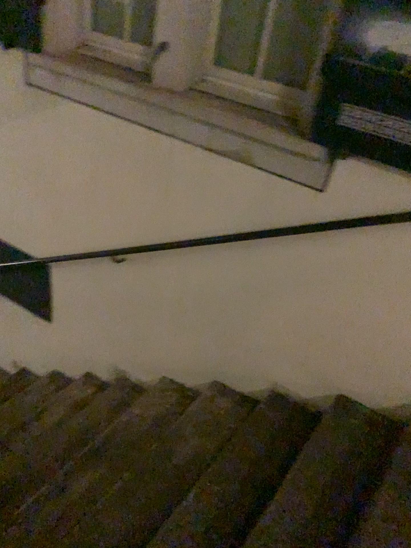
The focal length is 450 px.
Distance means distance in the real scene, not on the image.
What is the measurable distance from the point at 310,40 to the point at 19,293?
7.96 ft

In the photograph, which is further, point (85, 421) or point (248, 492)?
point (85, 421)

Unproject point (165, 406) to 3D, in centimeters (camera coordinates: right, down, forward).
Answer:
(-22, 75, 245)

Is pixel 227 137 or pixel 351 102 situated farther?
pixel 227 137

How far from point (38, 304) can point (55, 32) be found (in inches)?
68.9

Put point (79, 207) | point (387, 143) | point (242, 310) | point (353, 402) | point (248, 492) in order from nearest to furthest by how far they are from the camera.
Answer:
point (387, 143)
point (248, 492)
point (353, 402)
point (242, 310)
point (79, 207)

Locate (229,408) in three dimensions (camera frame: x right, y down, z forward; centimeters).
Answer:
(12, 71, 228)

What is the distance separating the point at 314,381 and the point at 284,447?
1.10 feet

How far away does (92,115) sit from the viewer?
2.16m

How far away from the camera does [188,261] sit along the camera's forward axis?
7.37 ft

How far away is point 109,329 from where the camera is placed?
2.80 metres

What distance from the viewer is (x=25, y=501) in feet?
6.69

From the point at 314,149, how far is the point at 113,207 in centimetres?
113

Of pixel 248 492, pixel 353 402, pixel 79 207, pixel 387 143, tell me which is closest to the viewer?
pixel 387 143

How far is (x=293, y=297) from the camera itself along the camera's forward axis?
1.99m

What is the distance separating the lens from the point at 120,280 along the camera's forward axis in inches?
101

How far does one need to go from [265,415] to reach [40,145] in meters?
1.81

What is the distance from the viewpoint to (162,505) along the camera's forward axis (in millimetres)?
1819

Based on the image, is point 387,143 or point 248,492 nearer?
point 387,143

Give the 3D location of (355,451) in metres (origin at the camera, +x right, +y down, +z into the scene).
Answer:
(0.59, 0.72, 1.77)

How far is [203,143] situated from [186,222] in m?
0.39

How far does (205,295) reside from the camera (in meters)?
2.27

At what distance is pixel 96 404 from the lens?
105 inches
